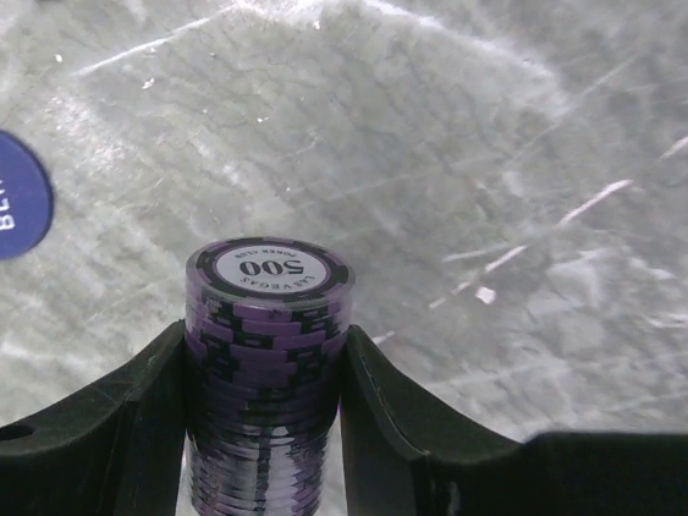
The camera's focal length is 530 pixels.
(1) Please determine how far apart the surface at (170, 39) and the surface at (493, 165) are.
Options: 4 cm | 8 cm | 12 cm | 6 cm
Solution: 12 cm
(2) What's the as-the-crow-flies distance from the surface at (418, 426) to the surface at (265, 409)? A rough figure will do.
Solution: 5 cm
(3) For this image, determine the depth of the surface at (170, 39).
Options: 17 cm | 32 cm
Solution: 17 cm
(4) How far is the surface at (15, 440) to the surface at (648, 144)?
Options: 11 cm | 21 cm | 6 cm | 3 cm
Solution: 21 cm
